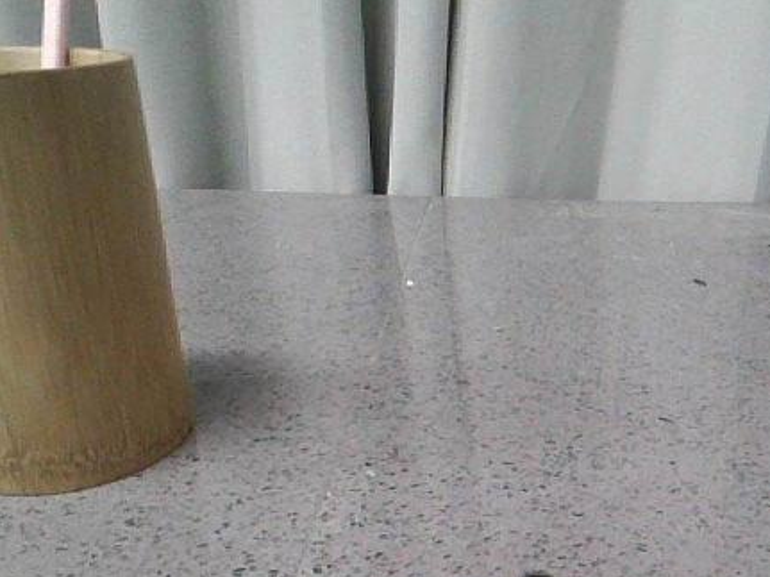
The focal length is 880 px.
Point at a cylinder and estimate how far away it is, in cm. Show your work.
Location: (65, 390)
Edges: (66, 68), (66, 490)
Apparent span = 490 - 68 = 422 px
Real span ~ 12.8 cm
Distance = focal length * real span / apparent span = 880 * 12.8 / 422 = 26.7 cm
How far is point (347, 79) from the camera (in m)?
0.630
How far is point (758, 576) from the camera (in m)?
0.256
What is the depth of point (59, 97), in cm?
24.3
